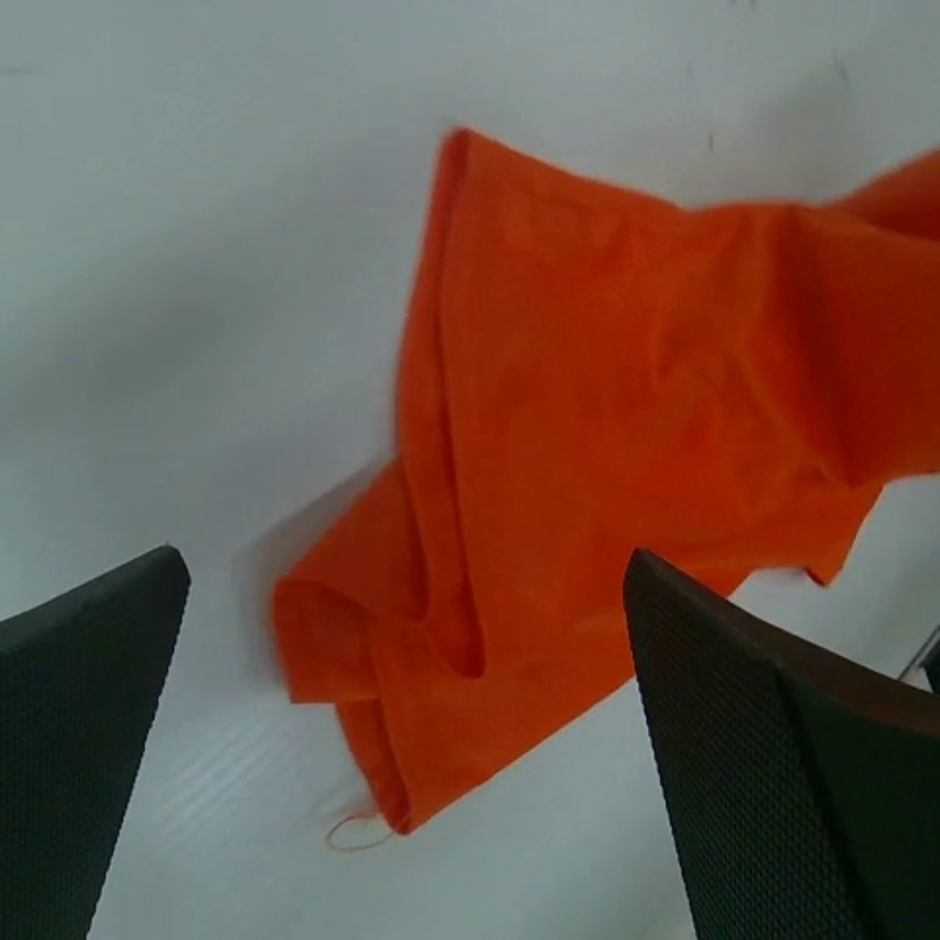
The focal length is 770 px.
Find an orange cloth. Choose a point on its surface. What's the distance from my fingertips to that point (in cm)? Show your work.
Where the fingertips would meet: at (399, 563), depth ≈ 14.9 cm
Orange cloth: at (702, 386), depth ≈ 36.2 cm
Ahead = object depth - fingertip depth = 36.2 - 14.9 = 21.3 cm
Right of the fingertips ≈ 13.4 cm
Down from the fingertips ≈ -5.9 cm
Distance = sqrt(ahead^2 + right^2 + down^2) = sqrt(21.3^2 + 13.4^2 + (-5.9)^2) = 25.8 cm
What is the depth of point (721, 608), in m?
0.11
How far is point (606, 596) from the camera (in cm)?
33.5
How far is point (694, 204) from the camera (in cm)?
37.6
